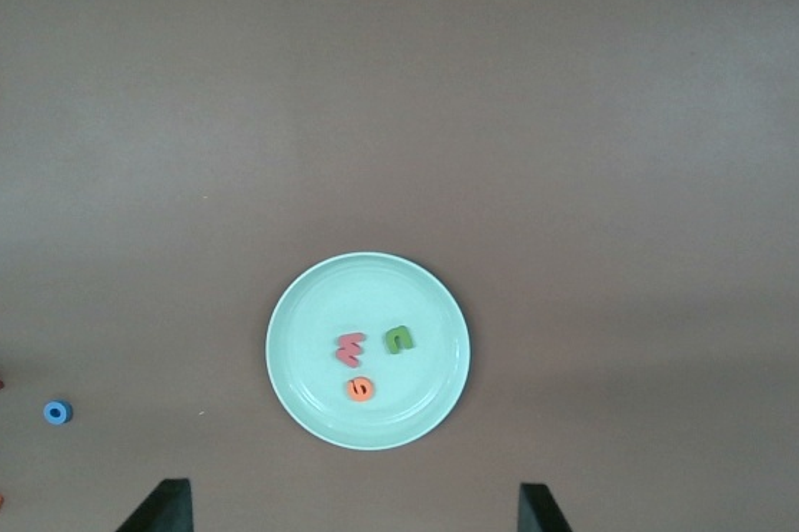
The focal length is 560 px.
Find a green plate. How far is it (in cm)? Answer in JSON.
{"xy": [310, 333], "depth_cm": 55.3}
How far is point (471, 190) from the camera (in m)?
0.532
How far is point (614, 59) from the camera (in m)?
0.508
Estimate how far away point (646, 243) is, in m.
0.534
